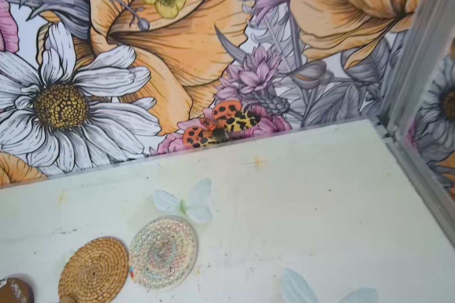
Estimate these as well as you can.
Prompt: To get to the pale woven coaster near x=165, y=243 in this view, which way must the tan woven coaster near x=94, y=274 slide, left or right?
Response: right

Prompt: Is the width of the pale woven coaster near x=165, y=243 under 200 millimeters?
Response: yes

